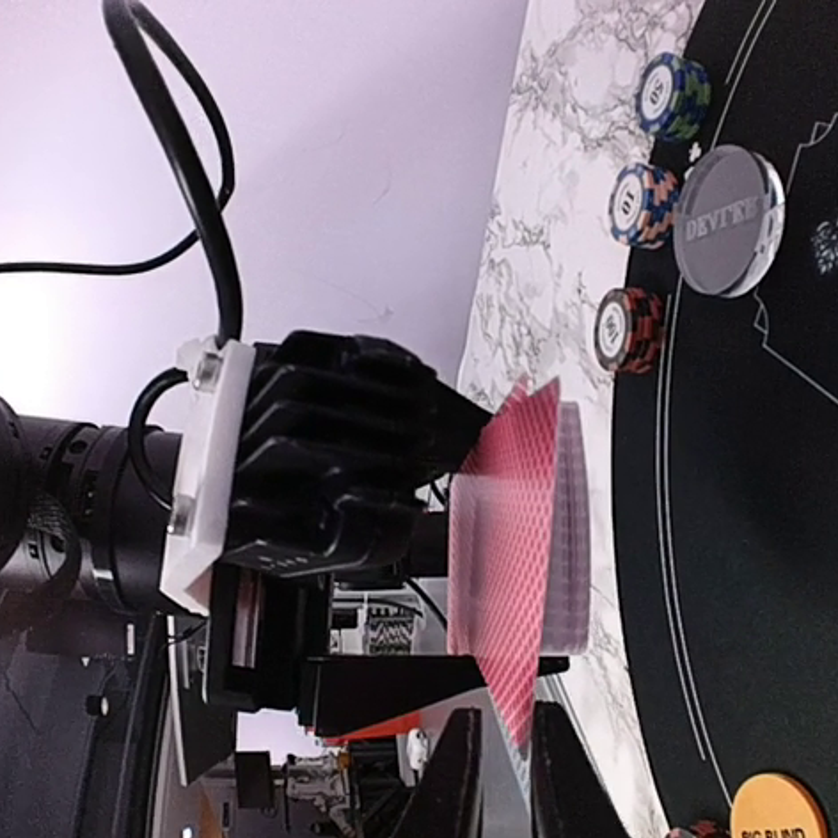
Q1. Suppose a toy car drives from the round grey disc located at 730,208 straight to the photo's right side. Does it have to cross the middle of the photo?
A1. No

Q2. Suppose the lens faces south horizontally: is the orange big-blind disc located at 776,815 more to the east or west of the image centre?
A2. West

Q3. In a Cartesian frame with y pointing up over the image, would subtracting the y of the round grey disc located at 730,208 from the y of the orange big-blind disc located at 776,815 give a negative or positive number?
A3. Negative

